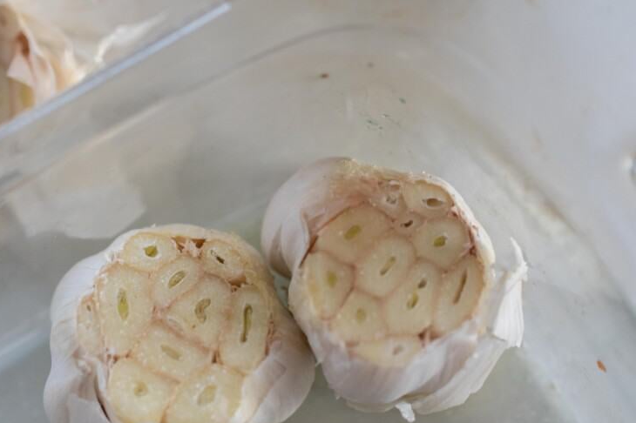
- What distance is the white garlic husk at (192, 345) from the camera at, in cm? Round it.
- 33cm
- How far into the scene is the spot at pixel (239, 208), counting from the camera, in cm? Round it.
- 37cm
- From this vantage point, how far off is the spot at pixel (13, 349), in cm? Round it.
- 37cm
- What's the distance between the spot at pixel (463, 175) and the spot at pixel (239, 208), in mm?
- 54mm
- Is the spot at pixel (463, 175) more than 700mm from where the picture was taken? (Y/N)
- N
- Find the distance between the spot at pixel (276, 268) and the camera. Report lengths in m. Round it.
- 0.35m
